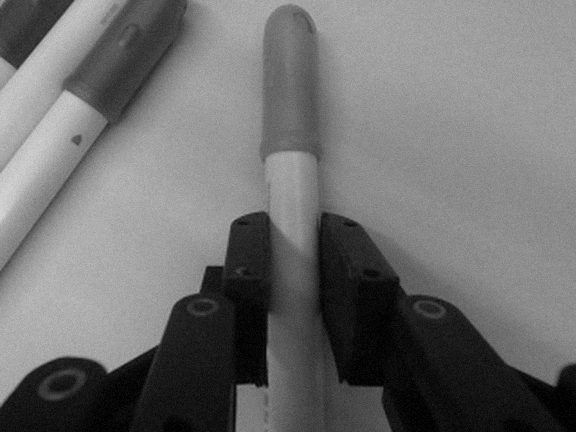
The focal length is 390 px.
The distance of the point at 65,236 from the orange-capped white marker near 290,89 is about 79mm.
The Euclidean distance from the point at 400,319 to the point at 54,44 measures 118mm.
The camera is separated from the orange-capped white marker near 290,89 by 112mm.
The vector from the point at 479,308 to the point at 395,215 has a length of 35mm.
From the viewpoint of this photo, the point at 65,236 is 111mm away.
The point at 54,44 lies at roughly 109mm from the camera.
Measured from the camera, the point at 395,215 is 118mm away.
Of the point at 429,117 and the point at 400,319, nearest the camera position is the point at 400,319.
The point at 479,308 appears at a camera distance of 115mm.
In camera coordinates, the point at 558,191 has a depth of 122mm.
